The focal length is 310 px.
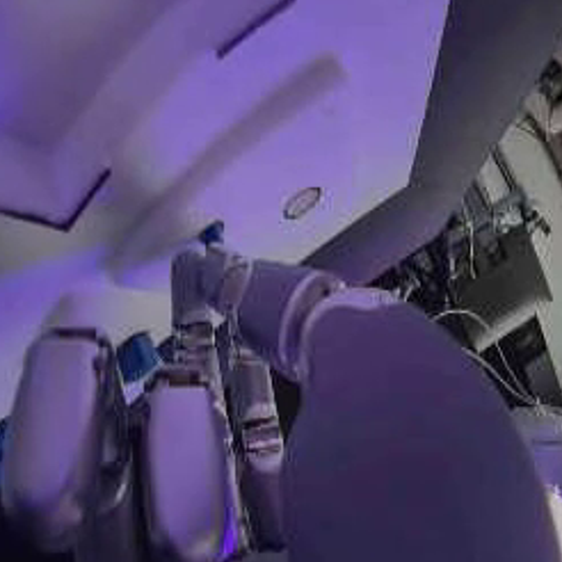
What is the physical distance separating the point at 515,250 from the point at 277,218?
1.56m

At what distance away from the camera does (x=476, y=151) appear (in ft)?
0.87

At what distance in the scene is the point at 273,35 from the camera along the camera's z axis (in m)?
0.08

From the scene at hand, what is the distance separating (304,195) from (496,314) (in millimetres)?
1453

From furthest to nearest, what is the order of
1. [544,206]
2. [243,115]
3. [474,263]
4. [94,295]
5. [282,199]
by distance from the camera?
[544,206] > [474,263] > [282,199] > [94,295] > [243,115]

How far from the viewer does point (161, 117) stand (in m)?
0.08

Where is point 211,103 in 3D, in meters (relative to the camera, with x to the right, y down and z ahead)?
(-0.020, -0.041, 0.085)

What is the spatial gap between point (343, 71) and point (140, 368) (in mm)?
153

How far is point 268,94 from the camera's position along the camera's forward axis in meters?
0.10

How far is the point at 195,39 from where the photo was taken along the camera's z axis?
0.06m

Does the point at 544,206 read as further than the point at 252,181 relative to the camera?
Yes

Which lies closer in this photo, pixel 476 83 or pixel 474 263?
pixel 476 83

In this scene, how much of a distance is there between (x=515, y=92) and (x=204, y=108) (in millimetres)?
236

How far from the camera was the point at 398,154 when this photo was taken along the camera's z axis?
18.5 centimetres

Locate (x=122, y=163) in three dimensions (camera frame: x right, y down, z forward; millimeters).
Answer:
(-45, -29, 82)

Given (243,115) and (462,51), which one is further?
(462,51)

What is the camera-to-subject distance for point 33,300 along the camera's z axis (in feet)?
0.32

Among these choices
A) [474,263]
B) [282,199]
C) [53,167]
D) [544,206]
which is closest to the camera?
[53,167]

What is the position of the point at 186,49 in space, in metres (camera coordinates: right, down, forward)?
(-0.019, -0.038, 0.057)

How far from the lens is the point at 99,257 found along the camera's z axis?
0.348 ft

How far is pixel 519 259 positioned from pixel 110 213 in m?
1.64

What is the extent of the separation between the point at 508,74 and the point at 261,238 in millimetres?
186

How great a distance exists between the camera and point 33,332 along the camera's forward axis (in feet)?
0.35
